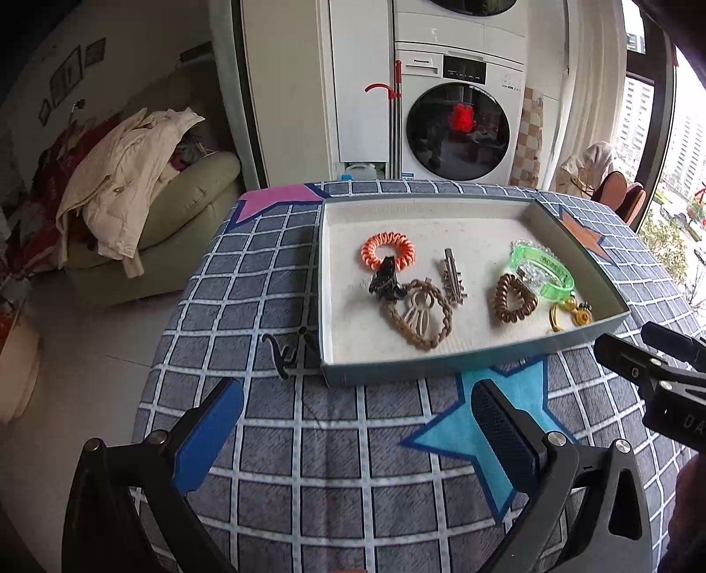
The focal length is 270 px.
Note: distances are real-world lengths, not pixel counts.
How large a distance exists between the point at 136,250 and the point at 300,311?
0.86 m

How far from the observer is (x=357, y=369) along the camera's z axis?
6.23 inches

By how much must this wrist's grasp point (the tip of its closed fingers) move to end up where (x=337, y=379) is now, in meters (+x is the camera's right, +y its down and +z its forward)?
(-0.012, 0.015, 0.039)

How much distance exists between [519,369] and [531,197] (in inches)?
13.95

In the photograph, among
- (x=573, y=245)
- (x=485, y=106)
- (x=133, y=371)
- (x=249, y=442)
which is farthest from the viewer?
(x=485, y=106)

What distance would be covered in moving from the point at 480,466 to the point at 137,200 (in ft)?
3.27

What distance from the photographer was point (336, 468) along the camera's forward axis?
14.3 cm

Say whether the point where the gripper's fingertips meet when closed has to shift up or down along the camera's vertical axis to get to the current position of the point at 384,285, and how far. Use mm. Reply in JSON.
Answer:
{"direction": "up", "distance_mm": 47}

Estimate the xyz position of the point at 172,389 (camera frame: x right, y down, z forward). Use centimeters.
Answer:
(-15.3, 7.3, 18.1)

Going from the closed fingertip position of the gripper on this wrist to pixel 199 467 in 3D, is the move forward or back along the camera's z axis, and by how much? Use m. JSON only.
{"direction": "back", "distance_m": 0.066}

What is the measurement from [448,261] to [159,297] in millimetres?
1262

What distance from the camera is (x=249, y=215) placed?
0.36 meters

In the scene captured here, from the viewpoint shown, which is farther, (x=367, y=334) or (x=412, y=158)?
(x=412, y=158)

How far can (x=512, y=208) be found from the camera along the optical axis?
0.31 meters

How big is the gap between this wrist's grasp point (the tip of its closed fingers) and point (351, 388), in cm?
5.7

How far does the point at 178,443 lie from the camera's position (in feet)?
0.20

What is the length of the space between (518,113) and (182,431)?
1456 millimetres

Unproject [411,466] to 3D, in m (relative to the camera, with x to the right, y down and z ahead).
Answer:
(0.034, 0.101, 0.142)

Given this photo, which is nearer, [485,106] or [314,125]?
[314,125]

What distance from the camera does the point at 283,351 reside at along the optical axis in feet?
0.67

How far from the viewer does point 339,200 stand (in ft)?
0.98

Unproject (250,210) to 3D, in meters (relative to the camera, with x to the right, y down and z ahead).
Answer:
(-0.156, -0.135, 0.369)

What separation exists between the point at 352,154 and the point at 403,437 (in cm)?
128.6

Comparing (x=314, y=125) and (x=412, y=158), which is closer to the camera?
(x=314, y=125)

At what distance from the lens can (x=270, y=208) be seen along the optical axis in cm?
36.9

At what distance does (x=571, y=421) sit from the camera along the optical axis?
14.3cm

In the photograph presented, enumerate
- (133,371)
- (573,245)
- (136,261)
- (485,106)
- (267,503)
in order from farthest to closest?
(485,106), (133,371), (136,261), (573,245), (267,503)
